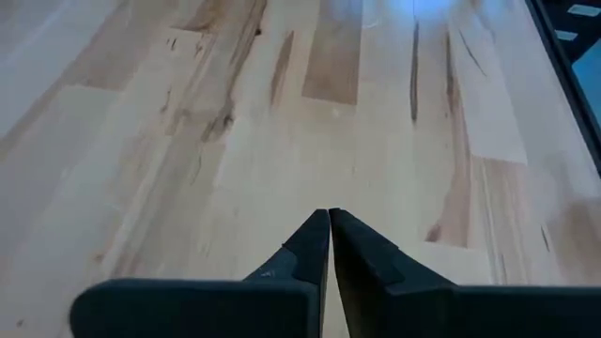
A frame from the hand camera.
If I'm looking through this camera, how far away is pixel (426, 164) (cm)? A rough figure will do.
23
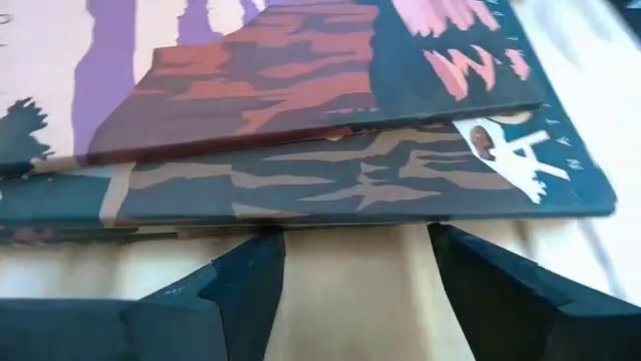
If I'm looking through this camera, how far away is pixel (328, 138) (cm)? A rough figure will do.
10
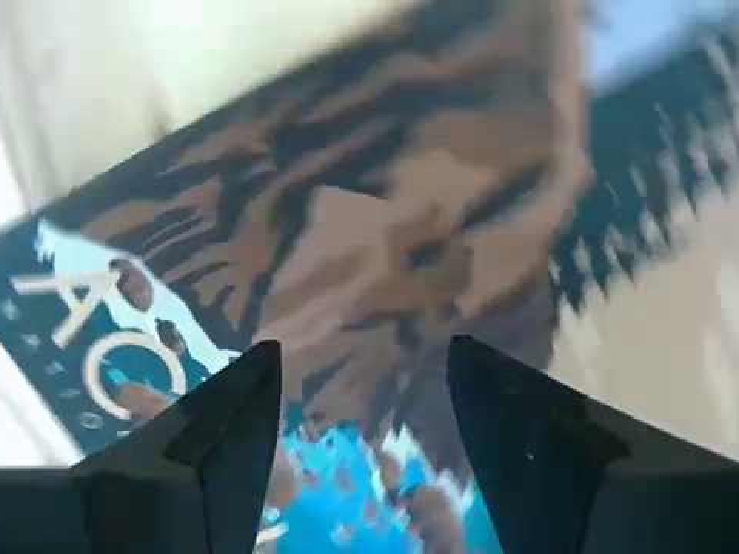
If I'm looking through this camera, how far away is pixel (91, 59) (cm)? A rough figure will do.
11
